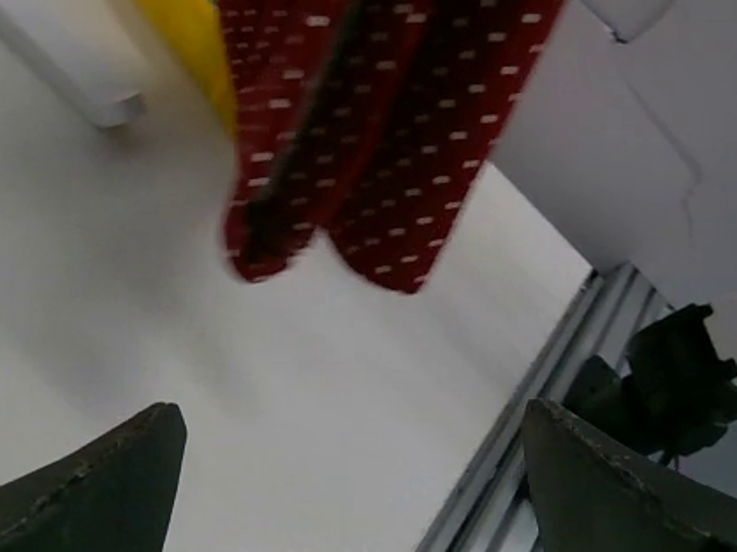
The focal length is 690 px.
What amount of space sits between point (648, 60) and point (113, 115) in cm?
52.9

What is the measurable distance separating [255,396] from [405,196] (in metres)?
0.198

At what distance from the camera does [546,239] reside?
28.94 inches

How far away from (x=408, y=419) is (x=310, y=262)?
0.450 ft

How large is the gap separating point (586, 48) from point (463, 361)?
393 mm

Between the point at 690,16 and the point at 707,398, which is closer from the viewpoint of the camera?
the point at 707,398

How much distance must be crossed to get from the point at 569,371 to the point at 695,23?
360mm

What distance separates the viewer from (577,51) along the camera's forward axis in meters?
0.745

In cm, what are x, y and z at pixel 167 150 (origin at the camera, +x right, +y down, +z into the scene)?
(-14.5, -9.0, 50.0)

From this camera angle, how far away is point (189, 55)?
55.5 centimetres

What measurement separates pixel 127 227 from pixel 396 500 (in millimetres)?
246

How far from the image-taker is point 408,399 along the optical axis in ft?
1.597

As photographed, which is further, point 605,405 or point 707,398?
point 605,405

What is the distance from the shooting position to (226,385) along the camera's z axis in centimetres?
40.9

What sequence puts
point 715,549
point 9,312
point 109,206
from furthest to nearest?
1. point 109,206
2. point 9,312
3. point 715,549

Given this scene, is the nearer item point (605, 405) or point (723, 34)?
point (605, 405)

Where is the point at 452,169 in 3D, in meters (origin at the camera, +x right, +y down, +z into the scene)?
(0.032, -0.039, 0.261)

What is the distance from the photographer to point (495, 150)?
2.741ft

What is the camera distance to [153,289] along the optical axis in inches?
16.63

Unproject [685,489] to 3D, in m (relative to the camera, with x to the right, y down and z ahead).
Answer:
(0.044, 0.030, 0.093)

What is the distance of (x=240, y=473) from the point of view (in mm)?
379

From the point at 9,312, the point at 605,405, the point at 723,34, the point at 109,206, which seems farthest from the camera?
the point at 723,34

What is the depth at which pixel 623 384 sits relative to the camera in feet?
1.704
